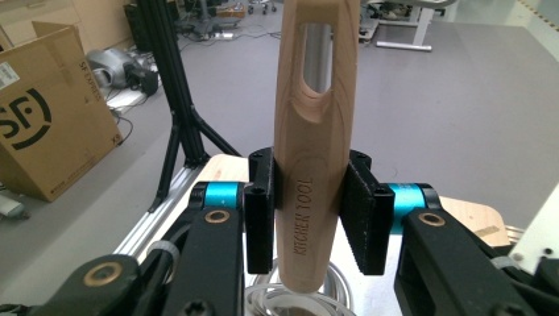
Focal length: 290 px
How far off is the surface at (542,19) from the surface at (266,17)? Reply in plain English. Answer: The segment joining the surface at (266,17) and the surface at (542,19) has a length of 292.0 centimeters.
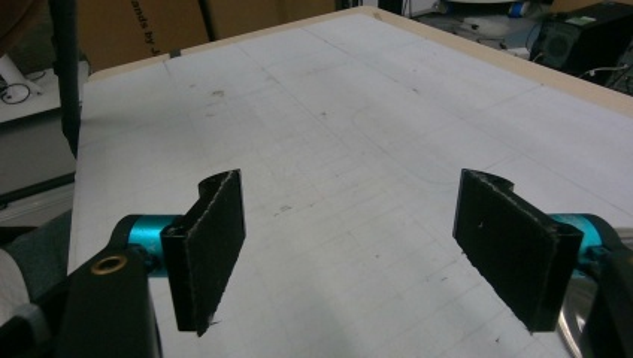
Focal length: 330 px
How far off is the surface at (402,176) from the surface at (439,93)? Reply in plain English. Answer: The segment joining the surface at (439,93) and the surface at (402,176) has a length of 16.1 centimeters.
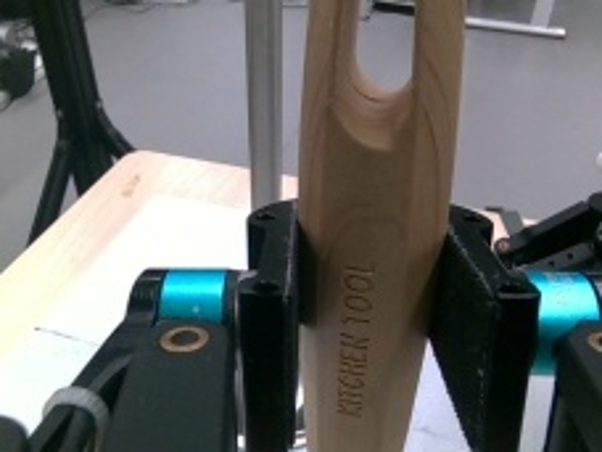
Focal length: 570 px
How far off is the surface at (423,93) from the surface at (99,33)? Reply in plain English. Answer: The segment joining the surface at (99,33) and the surface at (423,93) has a length of 283.8 centimeters.
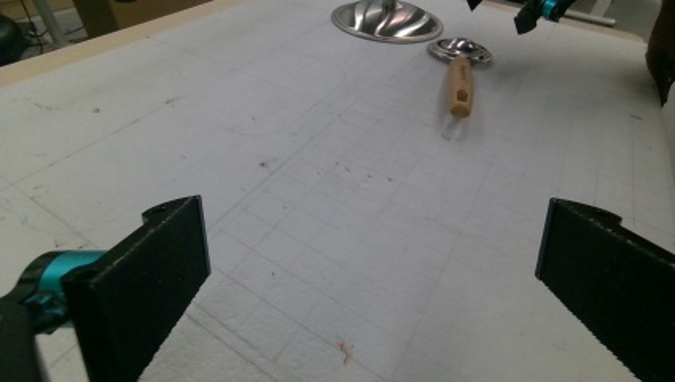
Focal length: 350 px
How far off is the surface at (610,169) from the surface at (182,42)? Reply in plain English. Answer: The segment joining the surface at (182,42) and the surface at (610,169) has a length of 42.5 centimeters.
